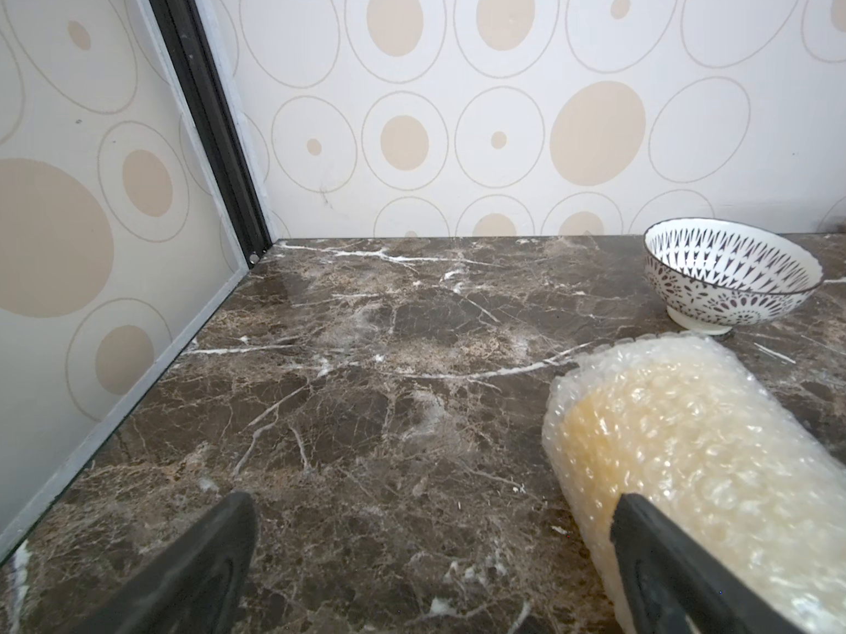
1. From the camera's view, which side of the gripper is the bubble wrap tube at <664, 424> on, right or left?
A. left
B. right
B
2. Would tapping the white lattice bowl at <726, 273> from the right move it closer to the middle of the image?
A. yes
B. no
A
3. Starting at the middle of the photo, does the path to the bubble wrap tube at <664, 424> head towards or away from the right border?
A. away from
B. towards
B
